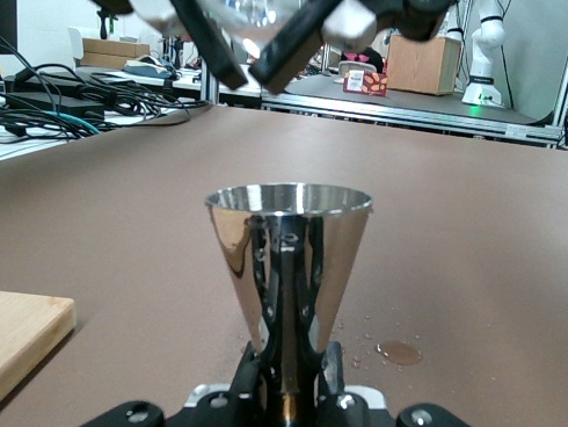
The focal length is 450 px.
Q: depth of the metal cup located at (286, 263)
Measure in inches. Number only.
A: 4.4
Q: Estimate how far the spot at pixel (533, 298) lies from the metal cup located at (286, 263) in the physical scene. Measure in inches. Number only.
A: 12.7
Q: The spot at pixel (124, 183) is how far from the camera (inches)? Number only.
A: 21.9
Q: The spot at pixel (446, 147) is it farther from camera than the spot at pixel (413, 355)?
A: yes
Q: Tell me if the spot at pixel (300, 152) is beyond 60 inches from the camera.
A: no
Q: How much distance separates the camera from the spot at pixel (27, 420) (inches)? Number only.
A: 8.5
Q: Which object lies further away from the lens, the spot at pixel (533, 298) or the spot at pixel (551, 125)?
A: spot at pixel (551, 125)
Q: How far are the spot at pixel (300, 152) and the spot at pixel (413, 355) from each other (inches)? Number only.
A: 22.6
